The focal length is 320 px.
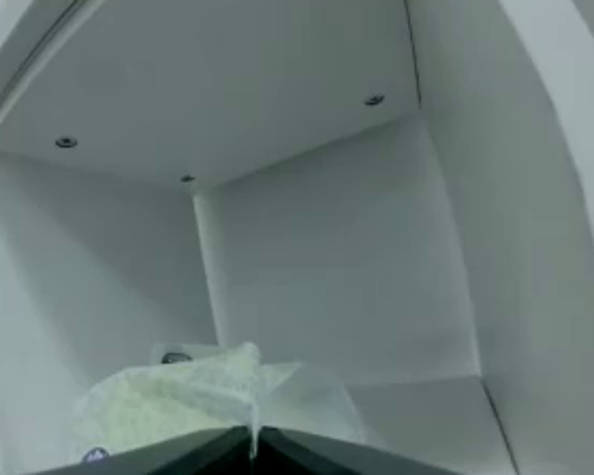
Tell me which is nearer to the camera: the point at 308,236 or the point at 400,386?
the point at 400,386

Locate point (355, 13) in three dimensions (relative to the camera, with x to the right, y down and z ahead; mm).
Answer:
(31, -113, 149)

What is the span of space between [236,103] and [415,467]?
0.703 feet

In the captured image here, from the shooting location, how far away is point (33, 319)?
16.4cm

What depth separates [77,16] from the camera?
0.112 m

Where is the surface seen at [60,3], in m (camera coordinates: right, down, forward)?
(-0.103, -0.111, 0.110)

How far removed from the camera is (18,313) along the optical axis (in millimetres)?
156

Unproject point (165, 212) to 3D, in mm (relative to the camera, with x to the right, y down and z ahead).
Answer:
(-131, -27, 308)

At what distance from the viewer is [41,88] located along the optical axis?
0.135 meters

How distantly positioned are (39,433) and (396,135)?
0.355 meters

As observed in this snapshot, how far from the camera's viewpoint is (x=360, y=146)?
0.295 meters

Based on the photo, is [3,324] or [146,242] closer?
[3,324]

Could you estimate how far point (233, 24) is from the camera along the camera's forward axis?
0.463ft

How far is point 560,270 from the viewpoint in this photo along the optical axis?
0.221 feet

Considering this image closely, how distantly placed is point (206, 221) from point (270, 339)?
0.148 meters

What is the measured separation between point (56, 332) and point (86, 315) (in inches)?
1.08

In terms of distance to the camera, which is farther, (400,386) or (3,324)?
(400,386)

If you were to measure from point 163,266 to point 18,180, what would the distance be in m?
0.148

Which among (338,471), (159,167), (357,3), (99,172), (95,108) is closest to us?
(338,471)

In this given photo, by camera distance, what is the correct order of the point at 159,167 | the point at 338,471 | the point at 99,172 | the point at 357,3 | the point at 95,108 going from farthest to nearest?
the point at 159,167
the point at 99,172
the point at 95,108
the point at 357,3
the point at 338,471

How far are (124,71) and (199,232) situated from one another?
8.59 inches

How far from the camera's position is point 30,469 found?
13.0 cm

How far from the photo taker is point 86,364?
0.620 feet
